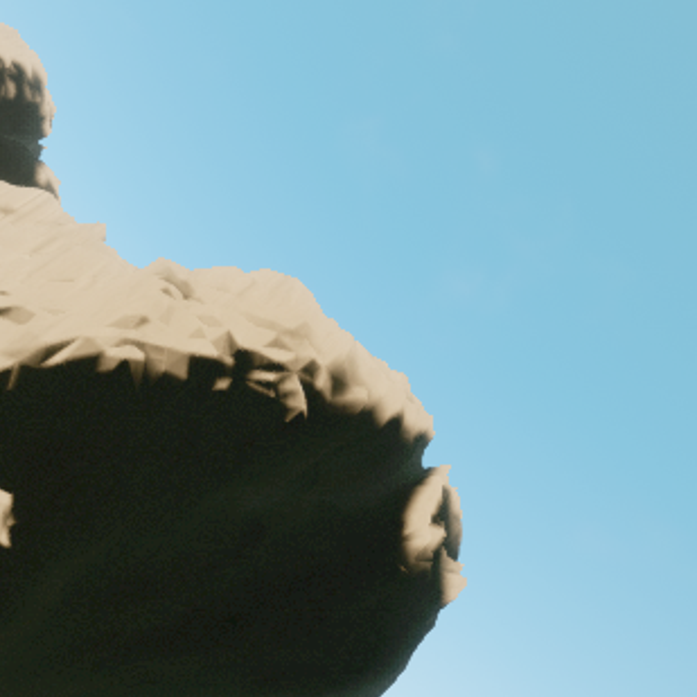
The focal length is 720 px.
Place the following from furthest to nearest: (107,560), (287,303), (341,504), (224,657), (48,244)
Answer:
(48,244), (341,504), (287,303), (224,657), (107,560)

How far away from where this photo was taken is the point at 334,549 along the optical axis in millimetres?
22360

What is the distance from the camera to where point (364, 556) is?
2186cm

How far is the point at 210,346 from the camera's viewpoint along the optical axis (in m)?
19.4

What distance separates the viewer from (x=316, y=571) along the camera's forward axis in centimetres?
2128

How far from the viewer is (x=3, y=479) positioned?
15984 millimetres

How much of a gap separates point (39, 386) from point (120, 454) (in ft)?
8.20

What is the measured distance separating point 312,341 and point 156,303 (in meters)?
4.87

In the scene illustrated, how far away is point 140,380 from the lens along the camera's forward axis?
1726 cm

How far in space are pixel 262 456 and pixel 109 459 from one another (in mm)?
4808

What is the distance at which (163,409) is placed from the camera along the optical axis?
18.1 meters

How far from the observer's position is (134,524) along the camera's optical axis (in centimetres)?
1864

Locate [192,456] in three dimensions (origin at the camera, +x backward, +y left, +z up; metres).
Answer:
(-18.91, 4.12, -2.64)

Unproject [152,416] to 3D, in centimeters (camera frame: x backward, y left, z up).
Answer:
(-1779, 492, -156)

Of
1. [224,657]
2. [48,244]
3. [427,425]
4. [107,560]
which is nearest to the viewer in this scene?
[107,560]

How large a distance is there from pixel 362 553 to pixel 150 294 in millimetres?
9418

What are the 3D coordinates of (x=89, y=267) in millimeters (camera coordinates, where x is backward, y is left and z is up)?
(-20905, 7928, 2493)

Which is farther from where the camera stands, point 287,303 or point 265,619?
point 287,303

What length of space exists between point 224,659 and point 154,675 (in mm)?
2000

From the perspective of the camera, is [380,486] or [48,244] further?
[48,244]

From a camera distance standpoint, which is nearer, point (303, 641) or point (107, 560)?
point (107, 560)

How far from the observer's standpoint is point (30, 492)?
15985 millimetres

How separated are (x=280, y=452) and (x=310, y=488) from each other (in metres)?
2.71
